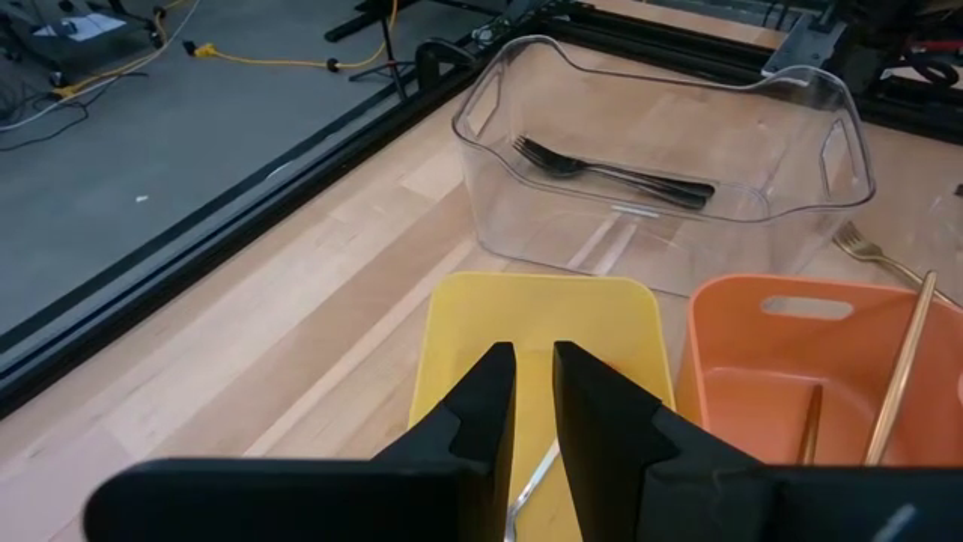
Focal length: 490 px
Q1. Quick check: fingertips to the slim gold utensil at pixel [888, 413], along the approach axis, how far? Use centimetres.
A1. 10 cm

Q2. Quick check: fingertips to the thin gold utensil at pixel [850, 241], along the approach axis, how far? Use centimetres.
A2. 27 cm

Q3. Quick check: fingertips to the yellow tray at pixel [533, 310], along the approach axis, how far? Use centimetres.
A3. 18 cm

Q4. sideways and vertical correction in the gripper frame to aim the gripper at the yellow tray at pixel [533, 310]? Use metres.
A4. Right by 0.02 m, down by 0.07 m

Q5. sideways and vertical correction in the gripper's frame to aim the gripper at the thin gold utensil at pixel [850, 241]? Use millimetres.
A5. Right by 279 mm, down by 50 mm

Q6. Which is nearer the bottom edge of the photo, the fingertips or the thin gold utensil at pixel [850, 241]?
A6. The fingertips

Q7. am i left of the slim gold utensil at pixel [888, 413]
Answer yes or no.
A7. Yes

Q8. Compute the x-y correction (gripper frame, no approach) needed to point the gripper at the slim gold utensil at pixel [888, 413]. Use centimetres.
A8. Right by 18 cm, down by 9 cm

